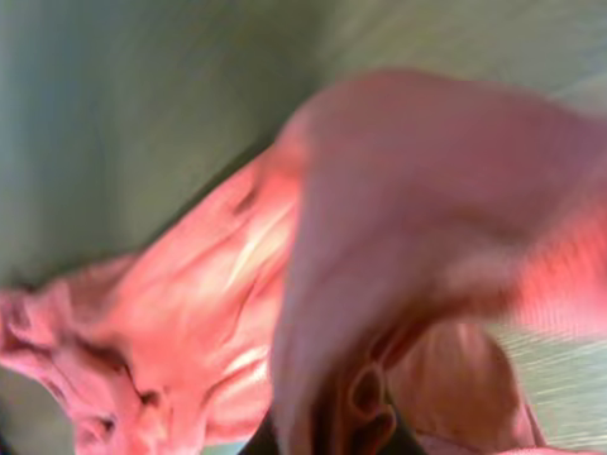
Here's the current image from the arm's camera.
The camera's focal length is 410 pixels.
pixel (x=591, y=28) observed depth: 17 centimetres.
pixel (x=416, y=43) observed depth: 21 centimetres.
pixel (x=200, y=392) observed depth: 35 centimetres.
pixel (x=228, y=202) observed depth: 29 centimetres.
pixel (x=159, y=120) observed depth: 31 centimetres.
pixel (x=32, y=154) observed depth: 39 centimetres.
